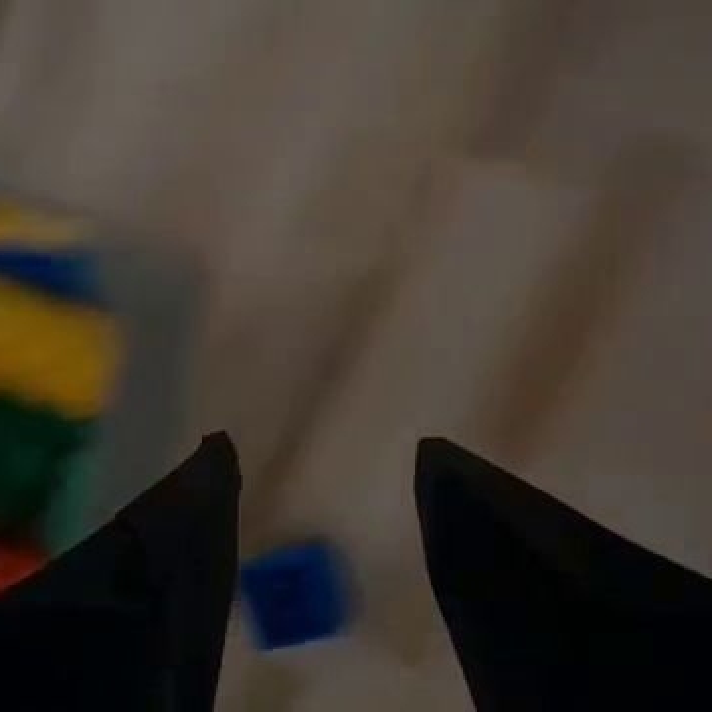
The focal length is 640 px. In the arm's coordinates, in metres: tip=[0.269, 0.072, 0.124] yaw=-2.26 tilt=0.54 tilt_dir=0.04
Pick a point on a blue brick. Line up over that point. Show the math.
Blue brick: at (293, 590)
Where the gripper would land: (440, 428)
Offset right in the image ≈ -0.050 m
Offset up in the image ≈ -0.058 m
Image right, in the arm's axes = (cos(yaw), sin(yaw)) = (cos(-2.26), sin(-2.26)) = (-0.636, -0.772)
Image up, in the arm's axes = (-sin(yaw), cos(yaw)) = (0.772, -0.636)
Move = offset right × image right + offset up × image up = -0.050 × (-0.636, -0.772) + (-0.058) × (0.772, -0.636) = (-0.013, 0.075) m
Target = tip + move = (0.269, 0.072) + (-0.013, 0.075) = (0.256, 0.147) m
Distance to move = √((-0.013)² + 0.075²) = 0.076 m
Lined up before moving (within 0.02 m)? 0.076 ≥ 0.02, so no
